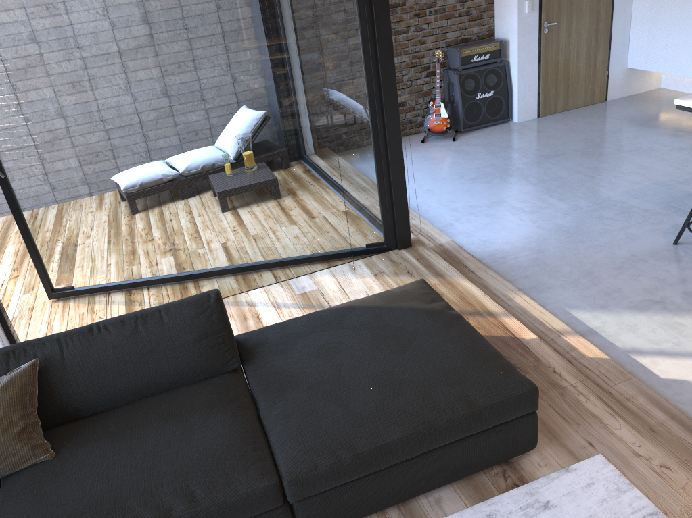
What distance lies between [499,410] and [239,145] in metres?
2.41

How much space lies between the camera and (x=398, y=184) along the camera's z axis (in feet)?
12.9

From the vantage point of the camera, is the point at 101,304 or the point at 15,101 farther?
the point at 101,304

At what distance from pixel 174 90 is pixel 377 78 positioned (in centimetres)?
123

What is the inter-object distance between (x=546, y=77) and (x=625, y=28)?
3.80 feet

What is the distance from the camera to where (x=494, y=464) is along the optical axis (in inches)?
91.3

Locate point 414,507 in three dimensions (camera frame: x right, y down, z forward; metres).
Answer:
(0.26, 0.94, 2.24)

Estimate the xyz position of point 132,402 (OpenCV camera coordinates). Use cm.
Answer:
(-88, 59, 246)

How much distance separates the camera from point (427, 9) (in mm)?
6731

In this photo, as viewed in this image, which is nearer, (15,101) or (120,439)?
(120,439)

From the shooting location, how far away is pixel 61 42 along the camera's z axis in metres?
3.50

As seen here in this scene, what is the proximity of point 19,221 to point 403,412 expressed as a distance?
307cm

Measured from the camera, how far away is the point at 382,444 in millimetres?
2090

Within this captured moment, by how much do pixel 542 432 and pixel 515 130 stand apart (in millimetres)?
5047

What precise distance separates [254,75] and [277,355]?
1860 mm

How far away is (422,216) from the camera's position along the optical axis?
5.11 meters

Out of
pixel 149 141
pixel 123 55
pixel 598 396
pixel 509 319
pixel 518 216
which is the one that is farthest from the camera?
pixel 518 216

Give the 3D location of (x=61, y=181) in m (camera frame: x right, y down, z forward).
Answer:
(-1.83, -0.50, 3.87)

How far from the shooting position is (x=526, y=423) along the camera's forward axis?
2285 millimetres

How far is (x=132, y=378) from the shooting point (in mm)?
2409

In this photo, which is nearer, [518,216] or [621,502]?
[621,502]

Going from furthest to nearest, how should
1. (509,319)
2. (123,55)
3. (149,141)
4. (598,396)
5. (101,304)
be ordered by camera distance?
(101,304)
(149,141)
(123,55)
(509,319)
(598,396)

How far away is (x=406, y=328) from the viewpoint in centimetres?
262
